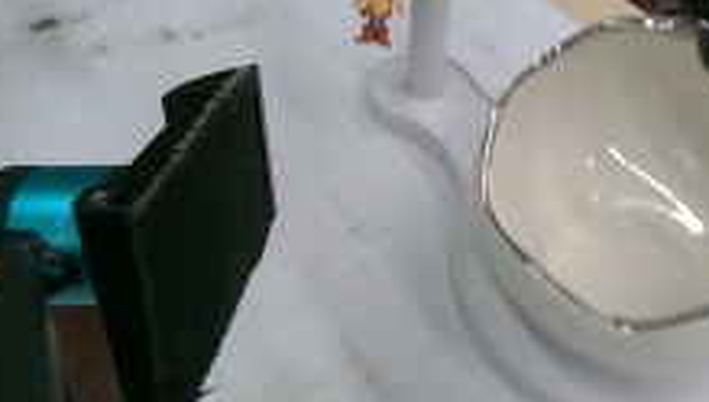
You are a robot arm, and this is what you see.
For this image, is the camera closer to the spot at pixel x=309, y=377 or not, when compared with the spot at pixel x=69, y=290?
no

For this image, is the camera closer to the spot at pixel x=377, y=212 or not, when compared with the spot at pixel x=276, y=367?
no

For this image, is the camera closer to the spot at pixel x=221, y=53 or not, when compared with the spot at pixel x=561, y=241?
no

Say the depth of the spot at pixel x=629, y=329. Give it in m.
about 0.212 metres

